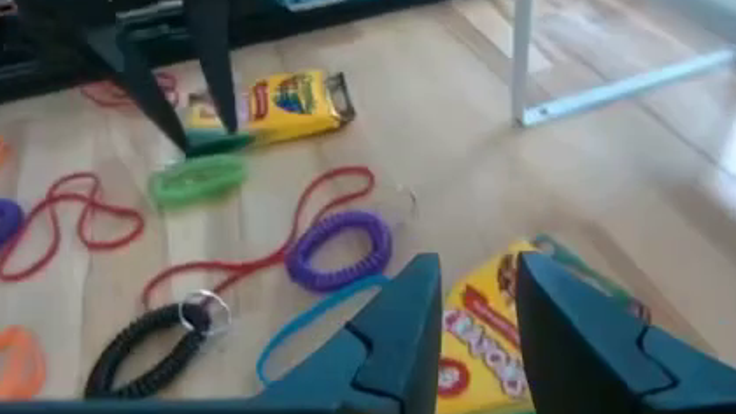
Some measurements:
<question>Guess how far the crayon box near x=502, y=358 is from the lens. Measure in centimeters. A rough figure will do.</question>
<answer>24</answer>
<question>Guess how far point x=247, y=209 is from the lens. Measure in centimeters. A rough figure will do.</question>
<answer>34</answer>
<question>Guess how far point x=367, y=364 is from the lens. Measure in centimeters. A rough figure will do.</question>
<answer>7</answer>
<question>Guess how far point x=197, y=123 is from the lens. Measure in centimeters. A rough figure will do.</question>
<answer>39</answer>
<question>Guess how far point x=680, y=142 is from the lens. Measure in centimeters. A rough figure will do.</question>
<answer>33</answer>
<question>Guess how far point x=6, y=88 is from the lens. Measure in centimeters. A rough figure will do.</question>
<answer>46</answer>
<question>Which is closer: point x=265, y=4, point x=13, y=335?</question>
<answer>point x=13, y=335</answer>
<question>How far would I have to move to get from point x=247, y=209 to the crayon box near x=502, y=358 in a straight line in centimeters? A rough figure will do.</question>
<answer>17</answer>
